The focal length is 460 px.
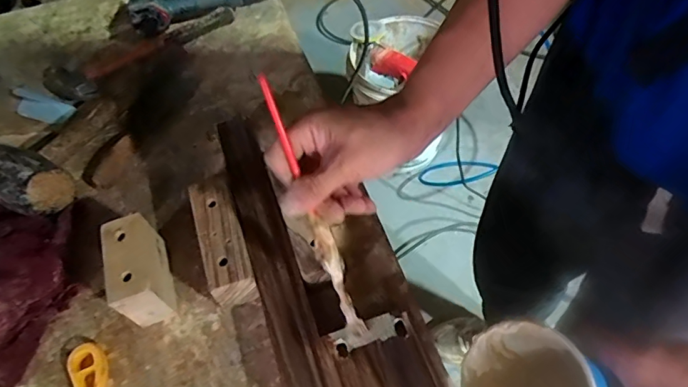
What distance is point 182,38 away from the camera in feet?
2.281

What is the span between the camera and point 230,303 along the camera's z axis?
48.8 cm

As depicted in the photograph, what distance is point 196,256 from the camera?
0.530 m

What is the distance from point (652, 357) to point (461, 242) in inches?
38.50

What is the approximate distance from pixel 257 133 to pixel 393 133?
0.299 meters

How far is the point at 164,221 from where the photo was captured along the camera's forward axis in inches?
21.92

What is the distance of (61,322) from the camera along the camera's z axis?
0.495 meters

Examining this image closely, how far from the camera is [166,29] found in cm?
70.8

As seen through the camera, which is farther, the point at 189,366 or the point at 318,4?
the point at 318,4

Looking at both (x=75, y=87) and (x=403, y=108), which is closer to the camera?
(x=403, y=108)

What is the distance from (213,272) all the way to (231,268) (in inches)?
0.69

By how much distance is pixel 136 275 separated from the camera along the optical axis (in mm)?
441

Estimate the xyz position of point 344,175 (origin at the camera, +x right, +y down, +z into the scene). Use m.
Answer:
(0.000, -0.015, 0.372)

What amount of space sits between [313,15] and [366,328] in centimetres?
162.0

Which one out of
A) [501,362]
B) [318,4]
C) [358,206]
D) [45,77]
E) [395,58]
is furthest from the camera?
[318,4]

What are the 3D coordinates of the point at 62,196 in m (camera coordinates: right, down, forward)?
(-0.325, 0.004, 0.534)

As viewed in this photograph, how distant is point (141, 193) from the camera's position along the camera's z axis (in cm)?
59.2

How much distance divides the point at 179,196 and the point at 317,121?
273 mm

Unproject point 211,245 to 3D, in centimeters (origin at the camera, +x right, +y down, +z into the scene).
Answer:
(-13.7, 5.4, 47.6)

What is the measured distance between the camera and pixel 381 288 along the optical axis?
0.497m

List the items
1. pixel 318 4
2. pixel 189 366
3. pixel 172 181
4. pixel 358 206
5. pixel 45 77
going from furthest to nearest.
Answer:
1. pixel 318 4
2. pixel 45 77
3. pixel 172 181
4. pixel 189 366
5. pixel 358 206

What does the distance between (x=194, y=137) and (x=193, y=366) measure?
0.303m

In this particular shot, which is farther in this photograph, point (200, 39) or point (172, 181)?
point (200, 39)
